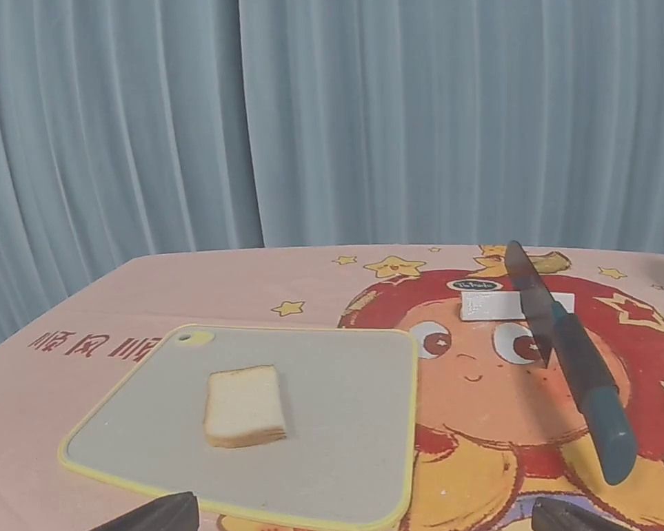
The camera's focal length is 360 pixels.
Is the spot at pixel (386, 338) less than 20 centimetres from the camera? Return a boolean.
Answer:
false
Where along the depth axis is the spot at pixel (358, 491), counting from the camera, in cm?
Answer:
Depth: 17.0 centimetres.
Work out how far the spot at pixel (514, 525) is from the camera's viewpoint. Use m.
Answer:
The depth is 0.136 metres.
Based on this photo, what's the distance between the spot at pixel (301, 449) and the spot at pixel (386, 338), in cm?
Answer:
Roughly 13.8 centimetres.
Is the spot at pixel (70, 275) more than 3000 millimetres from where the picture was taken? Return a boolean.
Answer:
false
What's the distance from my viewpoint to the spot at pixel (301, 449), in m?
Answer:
Close to 0.204 metres.
